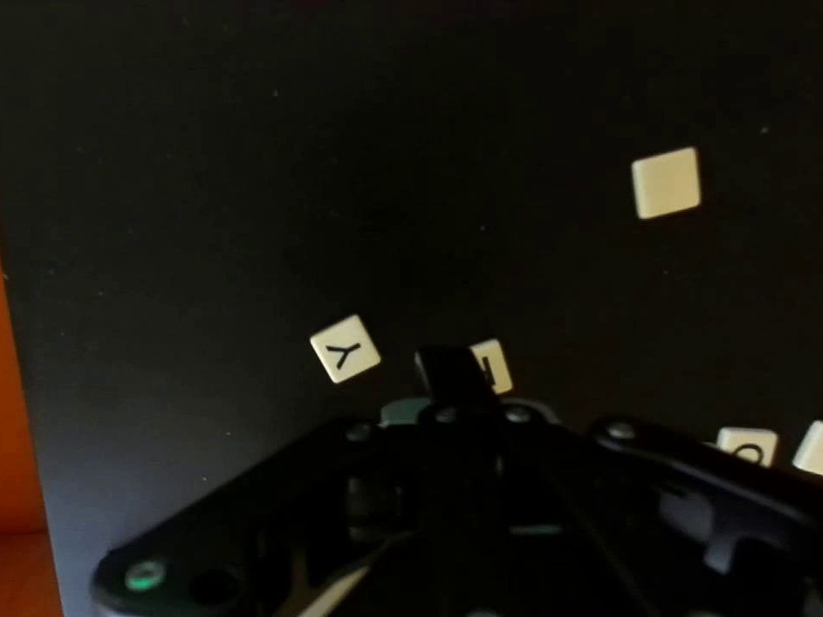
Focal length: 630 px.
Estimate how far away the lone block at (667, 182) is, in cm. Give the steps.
Real span ≈ 2.1 cm
Edge pixels: (633, 190), (699, 176)
Span in the image = √((699 - 633)² + (190 - 176)²) = 67 px
Depth = focal length × real span / span in the image = 630 × 2.1 / 67 = 19.7 cm
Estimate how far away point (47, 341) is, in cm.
22.4
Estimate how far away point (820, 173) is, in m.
0.20
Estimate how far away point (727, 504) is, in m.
0.10
